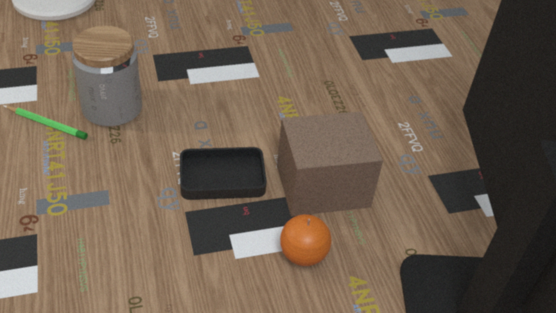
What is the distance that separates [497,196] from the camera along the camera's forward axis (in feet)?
2.31

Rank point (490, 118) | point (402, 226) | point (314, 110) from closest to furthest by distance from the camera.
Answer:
point (490, 118)
point (402, 226)
point (314, 110)

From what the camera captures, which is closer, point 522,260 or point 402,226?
point 522,260

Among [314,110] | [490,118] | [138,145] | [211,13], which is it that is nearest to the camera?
[490,118]

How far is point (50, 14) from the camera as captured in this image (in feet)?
3.57

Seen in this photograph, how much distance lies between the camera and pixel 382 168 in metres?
0.91

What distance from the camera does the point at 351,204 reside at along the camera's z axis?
33.13 inches

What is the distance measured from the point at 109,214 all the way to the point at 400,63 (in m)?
0.54

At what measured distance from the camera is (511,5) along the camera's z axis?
2.271 ft

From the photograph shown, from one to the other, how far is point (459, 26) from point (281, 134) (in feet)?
1.66

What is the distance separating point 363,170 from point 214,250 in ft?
0.68

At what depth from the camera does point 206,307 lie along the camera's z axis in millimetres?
733

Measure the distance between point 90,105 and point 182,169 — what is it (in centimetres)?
16.6

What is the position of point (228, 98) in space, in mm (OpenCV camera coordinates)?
(-75, -88, 990)

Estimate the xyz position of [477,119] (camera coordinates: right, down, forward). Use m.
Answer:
(0.237, -0.044, 0.777)

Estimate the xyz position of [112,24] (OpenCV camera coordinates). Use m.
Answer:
(-0.281, -0.224, 1.107)

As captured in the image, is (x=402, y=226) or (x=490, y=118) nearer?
(x=490, y=118)

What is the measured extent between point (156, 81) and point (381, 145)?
357 millimetres

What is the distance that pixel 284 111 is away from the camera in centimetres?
97.8

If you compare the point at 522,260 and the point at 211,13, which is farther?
the point at 211,13

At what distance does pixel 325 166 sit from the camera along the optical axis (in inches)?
30.68

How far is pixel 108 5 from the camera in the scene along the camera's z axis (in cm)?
114.6

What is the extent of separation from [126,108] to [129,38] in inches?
3.81
